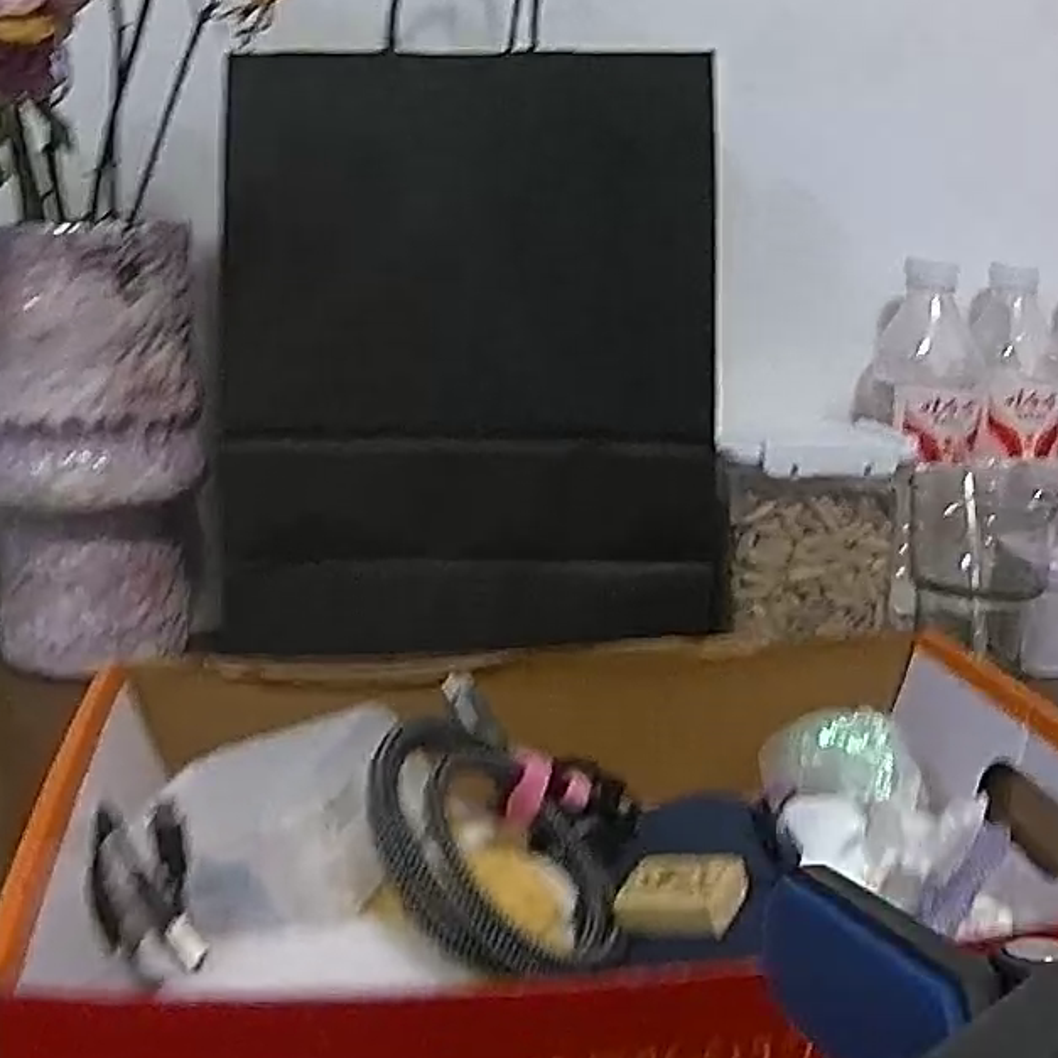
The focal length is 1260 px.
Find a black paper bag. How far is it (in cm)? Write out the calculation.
Pixel: (464, 348)
Opposite edges: (216, 355), (717, 349)
Size in the image = sqrt((717 - 216)**2 + (355 - 349)**2) = 501 px
Actual size ~ 25.7 cm
Distance from the camera = focal length * actual size / size in the image = 1260 * 25.7 / 501 = 64.6 cm
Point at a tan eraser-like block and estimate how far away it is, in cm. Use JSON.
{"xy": [684, 893], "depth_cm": 33.4}
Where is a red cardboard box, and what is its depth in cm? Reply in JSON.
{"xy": [380, 1057], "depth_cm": 26.2}
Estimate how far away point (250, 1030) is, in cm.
25.8
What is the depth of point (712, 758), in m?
0.500
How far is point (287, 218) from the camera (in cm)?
62.4
